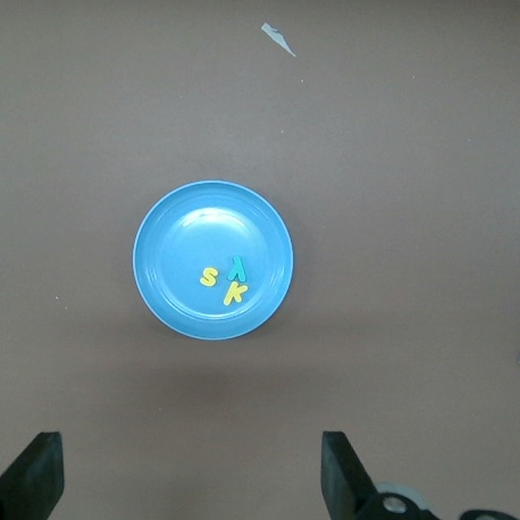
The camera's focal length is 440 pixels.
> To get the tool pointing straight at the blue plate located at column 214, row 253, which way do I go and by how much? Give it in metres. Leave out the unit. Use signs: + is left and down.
+0.000, -0.055
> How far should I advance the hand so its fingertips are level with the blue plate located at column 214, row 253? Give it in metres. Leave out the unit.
0.401
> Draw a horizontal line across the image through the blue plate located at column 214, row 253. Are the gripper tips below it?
yes
